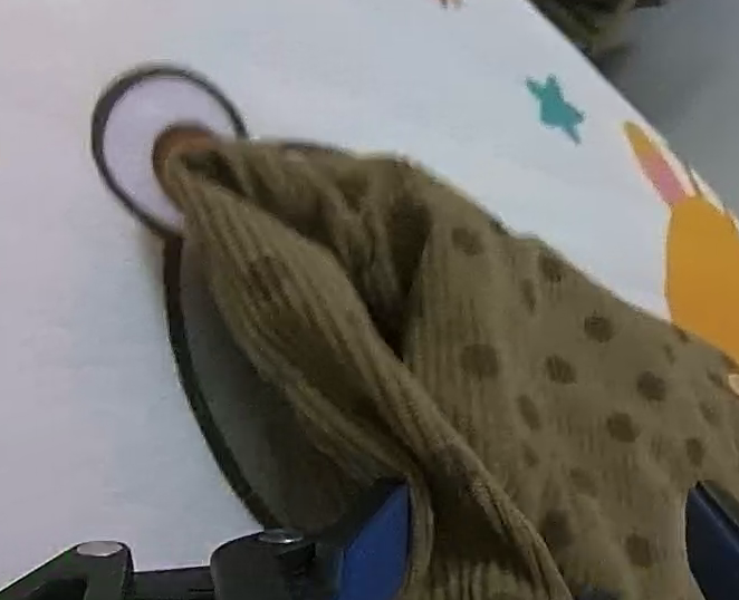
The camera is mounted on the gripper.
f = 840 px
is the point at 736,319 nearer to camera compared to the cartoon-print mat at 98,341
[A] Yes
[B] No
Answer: B
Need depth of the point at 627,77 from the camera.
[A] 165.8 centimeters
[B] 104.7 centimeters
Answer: A
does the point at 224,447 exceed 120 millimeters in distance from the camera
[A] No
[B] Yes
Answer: B
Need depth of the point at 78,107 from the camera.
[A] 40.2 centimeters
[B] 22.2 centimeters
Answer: B
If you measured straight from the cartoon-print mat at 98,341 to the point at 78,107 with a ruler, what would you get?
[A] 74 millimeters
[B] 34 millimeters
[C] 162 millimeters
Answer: A
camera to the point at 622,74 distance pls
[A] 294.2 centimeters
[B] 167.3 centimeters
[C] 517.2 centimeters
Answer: B
